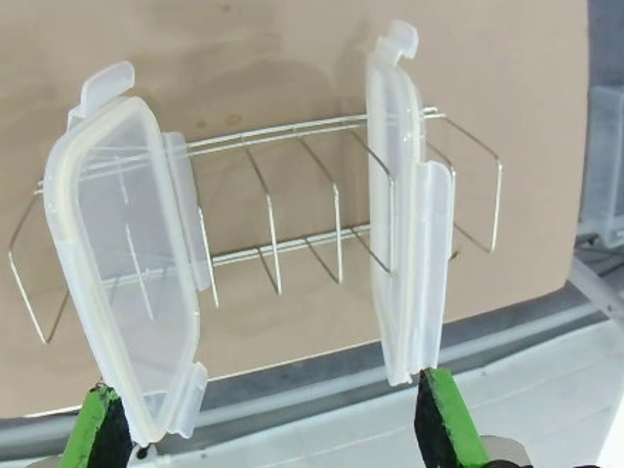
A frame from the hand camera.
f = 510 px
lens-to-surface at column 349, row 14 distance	34.3 cm
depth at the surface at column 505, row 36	37.2 cm
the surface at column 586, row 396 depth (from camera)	158.4 cm
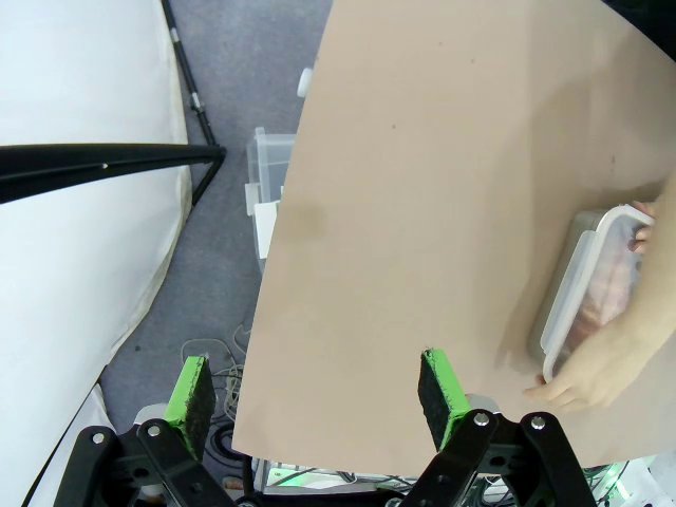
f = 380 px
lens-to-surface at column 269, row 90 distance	102.7 cm
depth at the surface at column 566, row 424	41.6 cm
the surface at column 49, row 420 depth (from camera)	73.3 cm
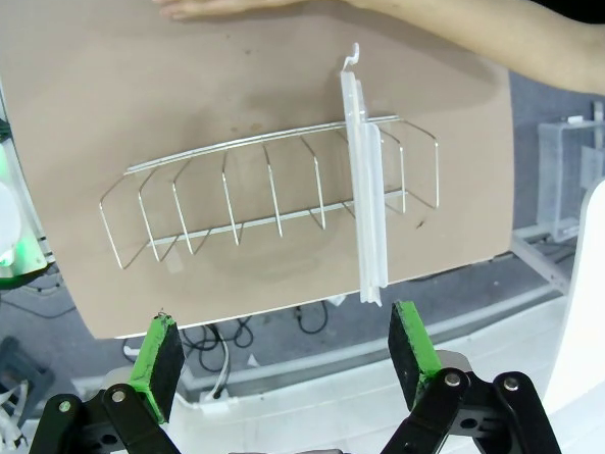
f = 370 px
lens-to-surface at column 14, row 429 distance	111.2 cm
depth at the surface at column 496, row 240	45.3 cm
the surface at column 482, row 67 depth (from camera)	37.5 cm
